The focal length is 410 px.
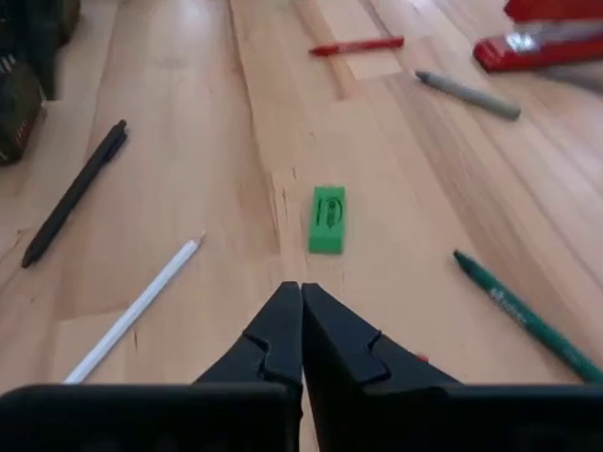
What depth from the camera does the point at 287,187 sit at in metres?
0.28

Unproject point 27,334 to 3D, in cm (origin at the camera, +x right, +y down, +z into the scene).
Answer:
(-15.7, 6.2, 21.8)

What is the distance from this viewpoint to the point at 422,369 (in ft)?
0.21

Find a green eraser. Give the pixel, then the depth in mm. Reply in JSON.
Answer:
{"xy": [327, 219], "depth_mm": 253}

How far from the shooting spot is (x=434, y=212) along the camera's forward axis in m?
0.26

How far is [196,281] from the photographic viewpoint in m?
0.24

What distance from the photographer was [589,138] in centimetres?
29.6

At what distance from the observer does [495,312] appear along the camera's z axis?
0.22m

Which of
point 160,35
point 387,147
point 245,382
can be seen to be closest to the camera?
point 245,382

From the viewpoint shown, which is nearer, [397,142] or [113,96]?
[397,142]

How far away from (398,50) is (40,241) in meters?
0.34

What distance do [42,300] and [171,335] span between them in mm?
89

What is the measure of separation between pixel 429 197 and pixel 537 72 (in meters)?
0.17

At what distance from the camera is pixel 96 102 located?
0.36 m

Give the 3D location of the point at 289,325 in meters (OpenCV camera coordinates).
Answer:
(-0.002, 0.019, 0.078)

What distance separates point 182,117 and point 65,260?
6.03 inches

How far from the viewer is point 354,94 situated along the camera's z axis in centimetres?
34.2

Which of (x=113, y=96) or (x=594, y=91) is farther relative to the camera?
(x=113, y=96)
